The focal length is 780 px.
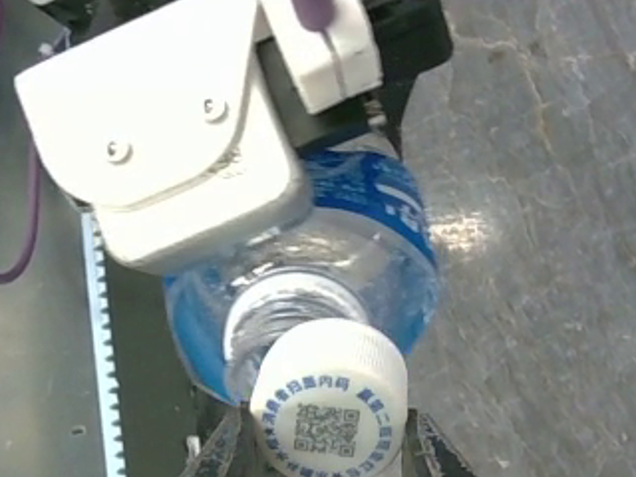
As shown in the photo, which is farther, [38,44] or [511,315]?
[38,44]

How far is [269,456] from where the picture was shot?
0.137 meters

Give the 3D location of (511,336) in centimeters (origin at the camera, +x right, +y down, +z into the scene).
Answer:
(12.1, 6.2, 47.8)

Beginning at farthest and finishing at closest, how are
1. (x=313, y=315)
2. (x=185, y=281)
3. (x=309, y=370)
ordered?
(x=185, y=281) → (x=313, y=315) → (x=309, y=370)

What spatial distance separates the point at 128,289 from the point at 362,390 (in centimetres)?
42.5

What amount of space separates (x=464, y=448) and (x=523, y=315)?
9.1 centimetres

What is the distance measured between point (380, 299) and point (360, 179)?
3.2 centimetres

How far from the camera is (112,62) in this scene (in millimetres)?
154

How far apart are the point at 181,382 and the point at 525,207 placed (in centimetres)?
25.1

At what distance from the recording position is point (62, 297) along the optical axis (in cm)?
54.5

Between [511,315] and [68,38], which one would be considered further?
[68,38]

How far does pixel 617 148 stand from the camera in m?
0.490

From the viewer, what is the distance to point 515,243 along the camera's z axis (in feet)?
1.608

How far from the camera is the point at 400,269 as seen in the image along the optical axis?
0.177 metres

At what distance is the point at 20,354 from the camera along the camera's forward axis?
1.777 feet

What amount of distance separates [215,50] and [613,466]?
396 millimetres

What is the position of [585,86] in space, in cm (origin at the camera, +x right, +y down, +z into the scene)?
(17.1, -9.6, 50.3)

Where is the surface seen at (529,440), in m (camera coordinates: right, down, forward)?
(0.130, 0.123, 0.462)

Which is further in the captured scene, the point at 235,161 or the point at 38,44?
the point at 38,44

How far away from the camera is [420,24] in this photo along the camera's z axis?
198 millimetres

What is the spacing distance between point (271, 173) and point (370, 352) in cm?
4.0

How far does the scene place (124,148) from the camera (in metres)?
0.150

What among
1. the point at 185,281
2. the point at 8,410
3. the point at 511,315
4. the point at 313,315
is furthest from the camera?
the point at 8,410
